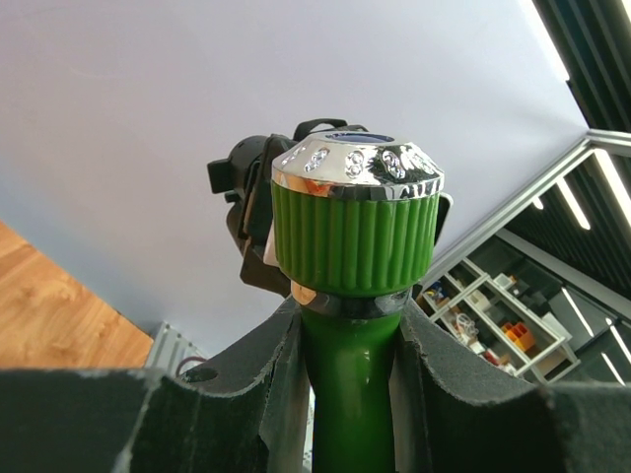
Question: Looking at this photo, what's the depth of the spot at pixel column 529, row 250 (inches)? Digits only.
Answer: 202.1

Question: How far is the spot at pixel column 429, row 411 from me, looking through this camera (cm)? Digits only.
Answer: 6.4

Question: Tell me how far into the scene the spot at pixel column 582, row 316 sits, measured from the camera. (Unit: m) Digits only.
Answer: 4.376

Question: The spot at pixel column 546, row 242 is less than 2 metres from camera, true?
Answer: nope

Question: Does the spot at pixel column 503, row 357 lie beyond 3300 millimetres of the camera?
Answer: yep

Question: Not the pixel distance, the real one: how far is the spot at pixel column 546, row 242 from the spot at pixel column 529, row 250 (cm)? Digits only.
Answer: 22.5

